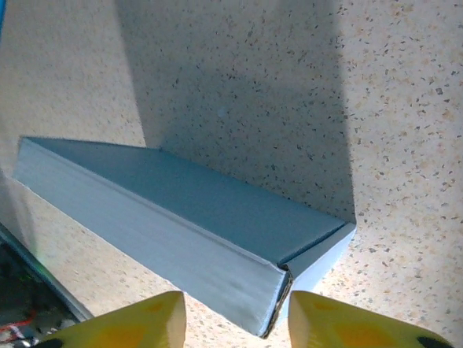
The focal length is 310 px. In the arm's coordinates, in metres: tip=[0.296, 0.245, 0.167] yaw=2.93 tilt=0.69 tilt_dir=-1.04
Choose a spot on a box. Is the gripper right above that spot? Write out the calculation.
Box: pixel (185, 213)
Spot straight below the gripper: (267, 287)
Offset right in the image: about -0.045 m
Offset up in the image: about 0.026 m
Image right, in the arm's axes = (cos(yaw), sin(yaw)) = (cos(2.93), sin(2.93)) = (-0.978, 0.210)
Image up, in the arm's axes = (-sin(yaw), cos(yaw)) = (-0.210, -0.978)
Move = offset right * image right + offset up * image up = -0.045 * (-0.978, 0.210) + 0.026 * (-0.210, -0.978) = (0.039, -0.035) m
Target = tip + move = (0.296, 0.245) + (0.039, -0.035) = (0.335, 0.210) m
Distance to move = sqrt(0.039^2 + (-0.035)^2) = 0.052 m
Lined up (within 0.02 m)? 0.052 >= 0.02, so no
